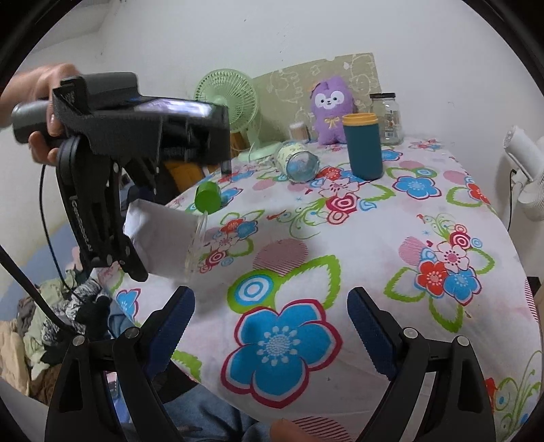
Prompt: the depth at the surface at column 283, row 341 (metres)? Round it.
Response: 0.14m

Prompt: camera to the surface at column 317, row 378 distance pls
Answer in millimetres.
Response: 108mm

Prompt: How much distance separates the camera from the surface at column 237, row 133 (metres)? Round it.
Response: 0.77m

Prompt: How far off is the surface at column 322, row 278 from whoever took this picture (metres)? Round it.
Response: 0.18m

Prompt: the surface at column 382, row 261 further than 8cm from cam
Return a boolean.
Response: true

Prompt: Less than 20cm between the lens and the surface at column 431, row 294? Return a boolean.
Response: true

